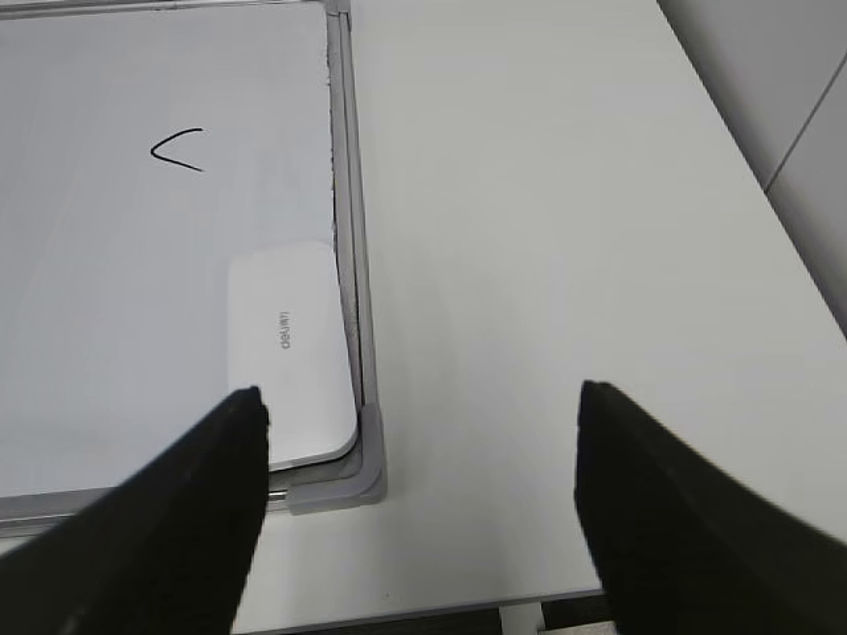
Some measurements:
- How far must the end effector move forward until its tips are level with the eraser?
- 7.9 inches
- Does the end effector need a leftward or rightward shift to align with the eraser?
- left
